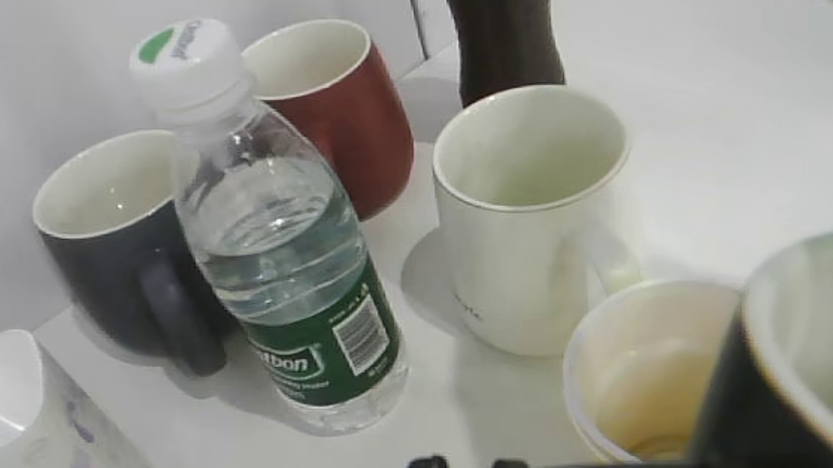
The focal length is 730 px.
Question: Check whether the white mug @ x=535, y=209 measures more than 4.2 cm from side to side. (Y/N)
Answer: Y

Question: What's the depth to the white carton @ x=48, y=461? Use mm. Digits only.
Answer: 244

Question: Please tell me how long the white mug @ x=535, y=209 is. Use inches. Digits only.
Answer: 4.6

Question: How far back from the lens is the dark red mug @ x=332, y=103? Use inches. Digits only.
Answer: 14.3

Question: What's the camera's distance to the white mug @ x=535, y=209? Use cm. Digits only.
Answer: 26.7

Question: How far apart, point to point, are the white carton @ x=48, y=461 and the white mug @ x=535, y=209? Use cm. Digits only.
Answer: 18.6

